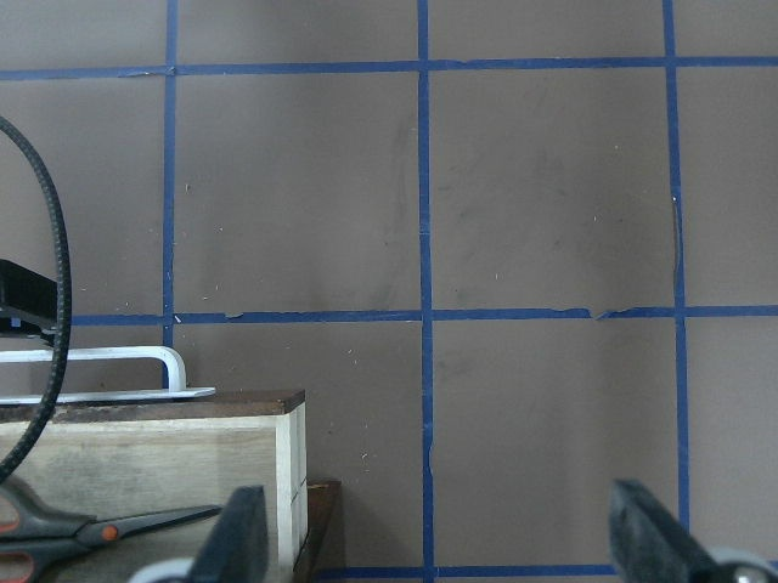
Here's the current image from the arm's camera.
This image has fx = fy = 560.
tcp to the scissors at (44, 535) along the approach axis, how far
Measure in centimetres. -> 17.5 cm.
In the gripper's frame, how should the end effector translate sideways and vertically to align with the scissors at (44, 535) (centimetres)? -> It's 22.9 cm to the left and 11.2 cm down.
